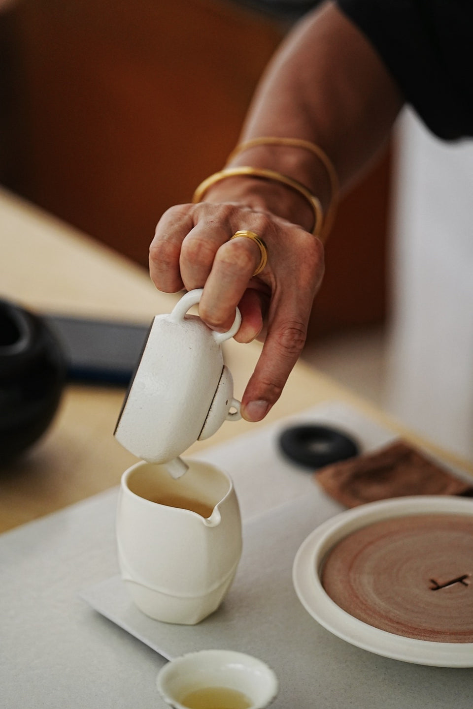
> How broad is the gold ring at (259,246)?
0.8 in
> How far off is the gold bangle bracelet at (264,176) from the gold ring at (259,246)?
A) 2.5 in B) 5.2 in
B)
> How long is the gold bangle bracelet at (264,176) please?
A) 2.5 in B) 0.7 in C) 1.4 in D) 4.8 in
A)
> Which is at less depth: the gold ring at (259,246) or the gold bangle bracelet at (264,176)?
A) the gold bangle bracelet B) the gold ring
B)
